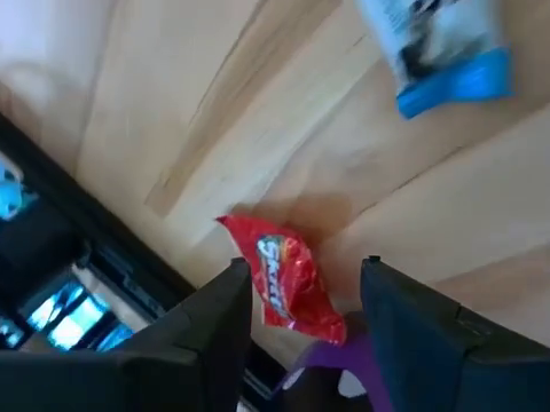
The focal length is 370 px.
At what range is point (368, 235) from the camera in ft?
0.548

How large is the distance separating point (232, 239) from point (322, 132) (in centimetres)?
9.9

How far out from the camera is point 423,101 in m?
0.115

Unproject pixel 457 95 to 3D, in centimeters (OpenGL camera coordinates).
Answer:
(5.4, 3.3, -11.0)

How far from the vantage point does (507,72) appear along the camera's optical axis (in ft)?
0.330

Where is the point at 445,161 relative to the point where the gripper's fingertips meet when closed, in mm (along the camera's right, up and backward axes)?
(50, 36, -21)

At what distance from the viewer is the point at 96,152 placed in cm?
23.5

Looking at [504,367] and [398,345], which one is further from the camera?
[398,345]

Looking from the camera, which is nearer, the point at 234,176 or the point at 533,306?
the point at 533,306

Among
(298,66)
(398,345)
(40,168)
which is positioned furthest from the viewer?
(40,168)

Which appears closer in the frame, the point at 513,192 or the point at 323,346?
the point at 513,192

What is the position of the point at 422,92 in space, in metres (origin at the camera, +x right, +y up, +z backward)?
(0.045, 0.035, -0.113)

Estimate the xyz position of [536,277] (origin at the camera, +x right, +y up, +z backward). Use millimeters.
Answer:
(99, -27, -139)

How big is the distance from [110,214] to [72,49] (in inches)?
4.82

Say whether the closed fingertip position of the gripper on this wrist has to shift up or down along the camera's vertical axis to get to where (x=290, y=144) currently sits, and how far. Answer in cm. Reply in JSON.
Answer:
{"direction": "up", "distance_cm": 4.6}

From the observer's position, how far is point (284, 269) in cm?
18.2

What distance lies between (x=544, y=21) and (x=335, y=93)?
6.2 cm

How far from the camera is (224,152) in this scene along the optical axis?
18.0 cm

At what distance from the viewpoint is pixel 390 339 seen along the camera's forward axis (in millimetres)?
84

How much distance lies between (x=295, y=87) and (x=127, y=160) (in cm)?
12.8

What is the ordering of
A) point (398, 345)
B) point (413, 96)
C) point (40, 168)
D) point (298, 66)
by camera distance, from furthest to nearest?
point (40, 168) > point (298, 66) > point (413, 96) > point (398, 345)

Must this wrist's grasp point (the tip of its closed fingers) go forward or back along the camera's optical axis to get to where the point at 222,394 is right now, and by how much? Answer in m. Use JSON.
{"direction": "back", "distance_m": 0.039}

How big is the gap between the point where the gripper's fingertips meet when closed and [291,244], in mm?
69

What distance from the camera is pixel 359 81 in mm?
128

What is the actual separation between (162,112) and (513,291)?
0.578 feet

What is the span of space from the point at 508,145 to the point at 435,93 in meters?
0.030

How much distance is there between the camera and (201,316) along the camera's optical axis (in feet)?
0.228
